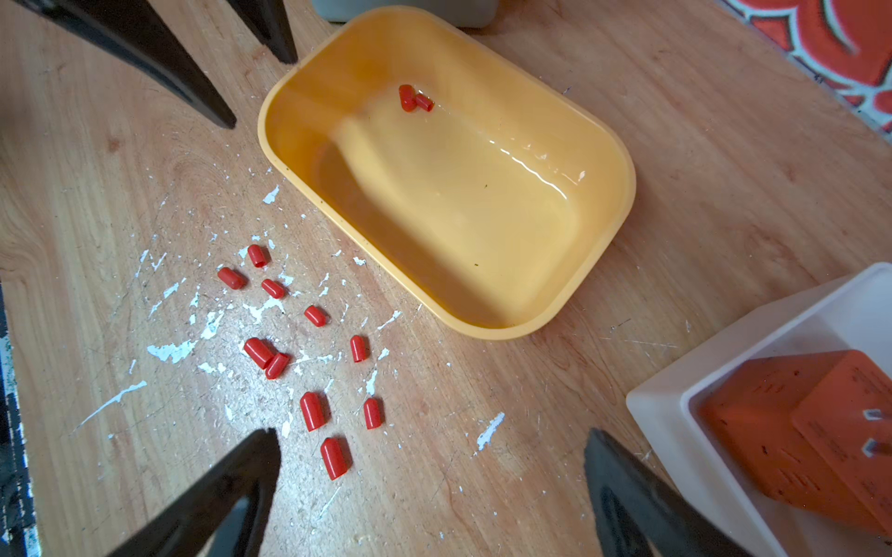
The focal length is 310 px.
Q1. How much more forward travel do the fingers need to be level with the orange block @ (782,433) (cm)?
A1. 4.9 cm

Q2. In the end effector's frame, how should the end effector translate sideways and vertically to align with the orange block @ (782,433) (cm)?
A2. right: 17.9 cm / down: 5.5 cm

